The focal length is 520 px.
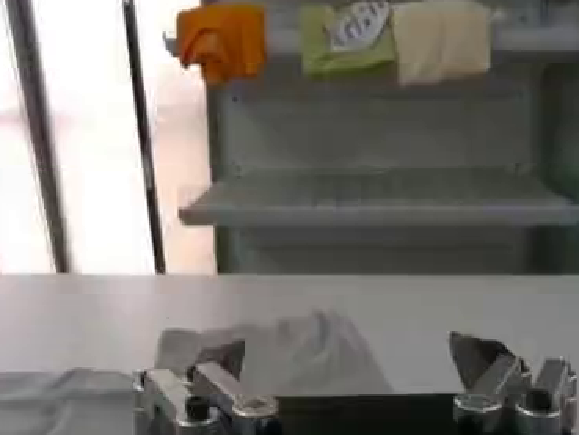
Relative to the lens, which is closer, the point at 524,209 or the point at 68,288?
the point at 68,288

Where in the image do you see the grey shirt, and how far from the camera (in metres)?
(19, 431), 0.370 metres

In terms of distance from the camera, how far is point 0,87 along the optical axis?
74.46 inches

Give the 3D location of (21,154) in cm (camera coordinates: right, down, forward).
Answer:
(-94.5, -22.0, 194.4)

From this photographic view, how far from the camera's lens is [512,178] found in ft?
4.385

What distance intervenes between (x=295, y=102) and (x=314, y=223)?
1.535 ft

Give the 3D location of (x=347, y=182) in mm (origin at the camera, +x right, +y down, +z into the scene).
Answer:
(154, -89, 1351)

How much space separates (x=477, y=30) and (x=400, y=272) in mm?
725

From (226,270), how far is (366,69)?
2.645 ft

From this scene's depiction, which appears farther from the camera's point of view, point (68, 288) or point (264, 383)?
point (68, 288)

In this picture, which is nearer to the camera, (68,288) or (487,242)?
(68,288)

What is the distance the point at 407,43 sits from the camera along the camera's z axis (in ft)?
3.394

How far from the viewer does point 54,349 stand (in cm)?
48.1

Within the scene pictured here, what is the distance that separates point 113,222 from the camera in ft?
6.329

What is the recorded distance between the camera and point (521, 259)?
1.437 metres

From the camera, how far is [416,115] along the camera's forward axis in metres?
1.428

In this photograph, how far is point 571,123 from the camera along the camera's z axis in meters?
1.263

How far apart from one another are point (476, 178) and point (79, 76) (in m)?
1.329
